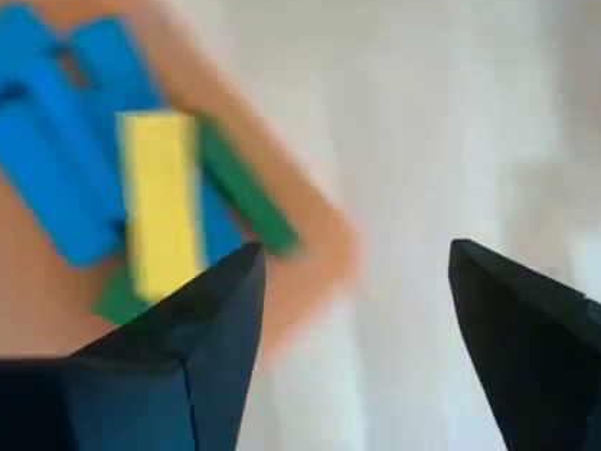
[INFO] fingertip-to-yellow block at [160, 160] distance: 10.1 cm
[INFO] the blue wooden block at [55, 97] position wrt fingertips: left: 11.5 cm, up: 2.4 cm, forward: 9.7 cm
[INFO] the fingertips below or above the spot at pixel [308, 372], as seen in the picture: above
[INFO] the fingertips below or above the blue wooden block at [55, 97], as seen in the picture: below
